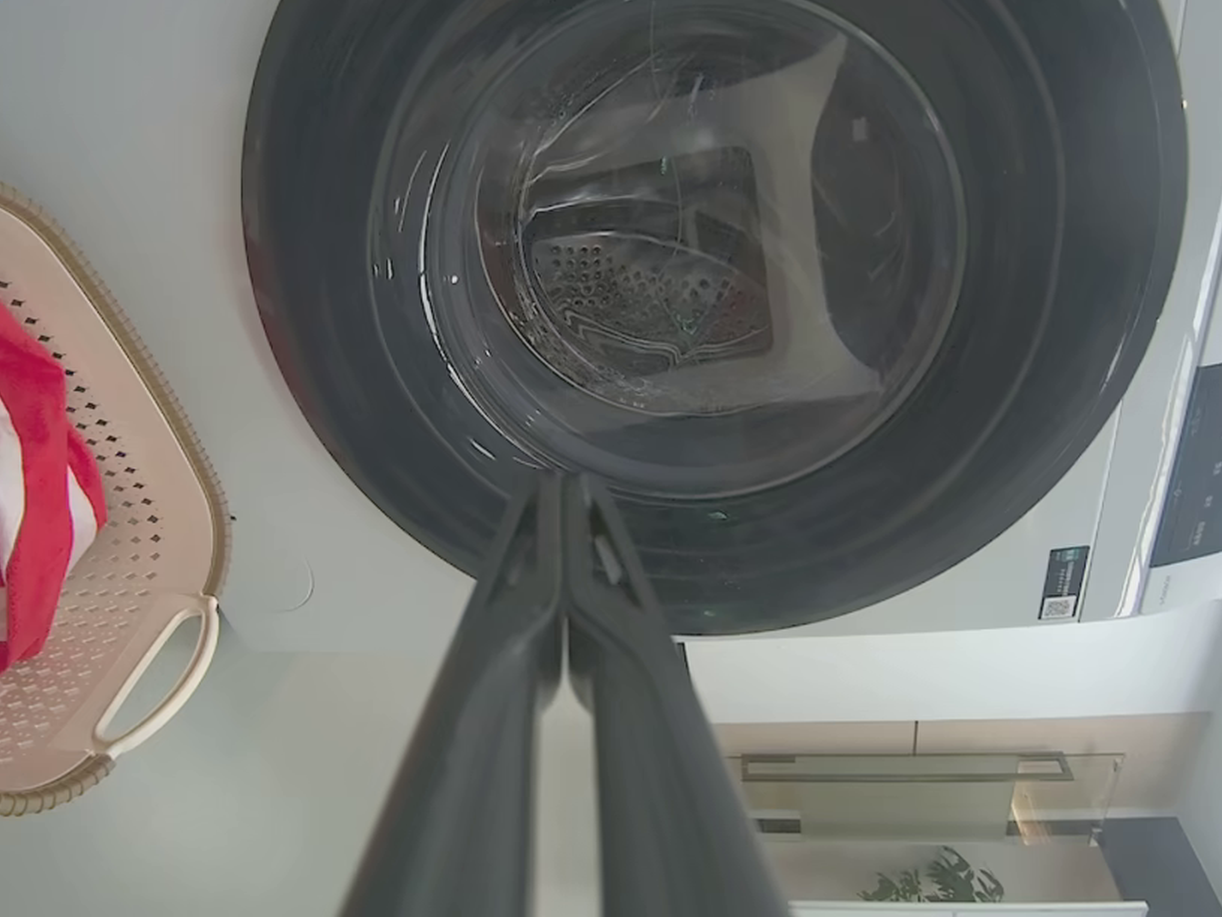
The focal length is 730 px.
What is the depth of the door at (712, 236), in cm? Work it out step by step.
Physical size ≈ 41.4 cm
Endpoints: (247, 236), (1179, 236)
Size in the image = 1179 - 247 = 932 px
Depth = focal length × physical size / size in the image = 730 × 41.4 / 932 = 32.4 cm
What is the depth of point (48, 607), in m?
0.384
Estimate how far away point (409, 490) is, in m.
0.429
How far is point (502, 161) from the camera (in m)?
0.408
